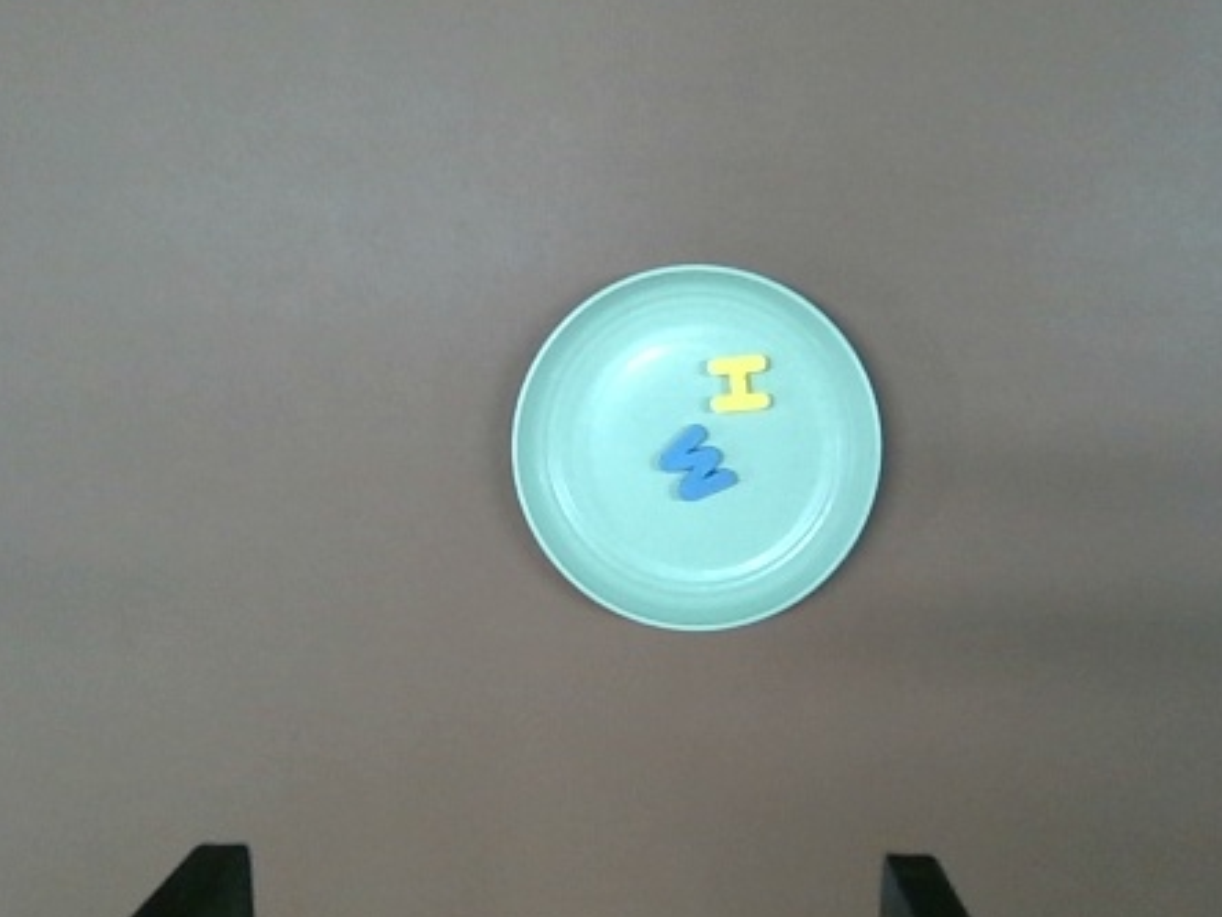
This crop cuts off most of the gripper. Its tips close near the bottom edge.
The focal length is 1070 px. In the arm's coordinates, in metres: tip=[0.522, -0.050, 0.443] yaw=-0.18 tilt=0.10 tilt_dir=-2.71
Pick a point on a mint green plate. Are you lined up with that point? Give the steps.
Mint green plate: pixel (678, 549)
Going straight down, the gripper lands at: (683, 500)
Error right in the image ≈ -0.003 m
Error up in the image ≈ -0.028 m
Image right, in the arm's axes = (cos(yaw), sin(yaw)) = (cos(-0.18), sin(-0.18)) = (0.984, -0.179)
Image up, in the arm's axes = (-sin(yaw), cos(yaw)) = (0.179, 0.984)
Move = error right * image right + error up * image up = -0.003 * (0.984, -0.179) + (-0.028) * (0.179, 0.984) = (-0.008, -0.027) m
Goal = tip + move = (0.522, -0.050) + (-0.008, -0.027) = (0.514, -0.077) m
Distance to move = sqrt((-0.008)^2 + (-0.027)^2) = 0.028 m
Lined up (within 0.02 m)? 0.028 >= 0.02, so no
